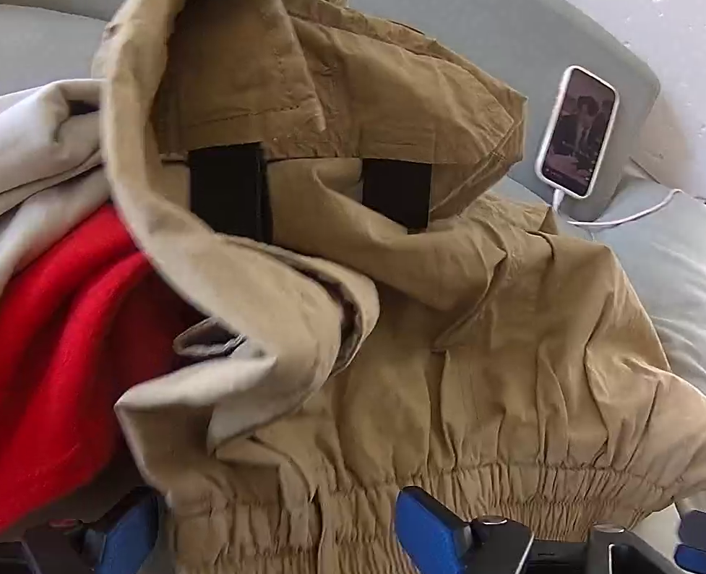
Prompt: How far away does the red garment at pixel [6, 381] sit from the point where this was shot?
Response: 4.4 inches

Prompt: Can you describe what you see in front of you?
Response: A tan garment with gathered elastic and two black patches is spread over a pale grey-blue padded surface, with red and off-white fabric to its left. A phone with a white cable plugged in lies at the upper right, and blue-padded gripper parts show along the bottom edge.

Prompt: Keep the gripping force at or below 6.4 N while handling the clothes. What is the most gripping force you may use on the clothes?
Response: I may use at most 6.4 N of gripping force.

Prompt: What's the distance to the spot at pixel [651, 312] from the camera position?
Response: 20.2 inches

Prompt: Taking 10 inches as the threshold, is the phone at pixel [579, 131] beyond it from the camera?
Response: yes

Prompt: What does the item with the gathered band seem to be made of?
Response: It seems to be made of a woven fabric, possibly cotton.

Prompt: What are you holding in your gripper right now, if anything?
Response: Nothing clearly gripped; possibly touching the tan fabric

